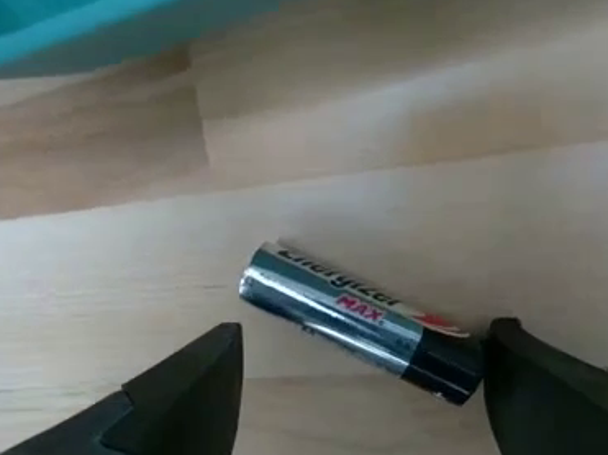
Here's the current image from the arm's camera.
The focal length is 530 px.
| the surface at (89, 180) depth value (meters) | 0.116 |
| the surface at (66, 162) camera distance (meters) | 0.117 |
| the surface at (122, 90) range from camera (meters) | 0.110 |
| the silver-and-black battery seen at (358, 323) z distance from camera (meters) | 0.094 |
